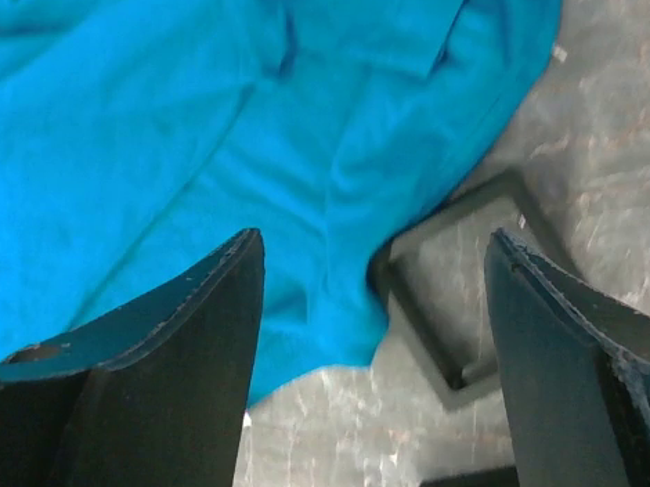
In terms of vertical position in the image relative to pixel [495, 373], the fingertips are further up.
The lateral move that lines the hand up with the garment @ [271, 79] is 0.042 m to the left.
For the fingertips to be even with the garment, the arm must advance 0.099 m.
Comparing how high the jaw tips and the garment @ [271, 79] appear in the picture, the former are lower.
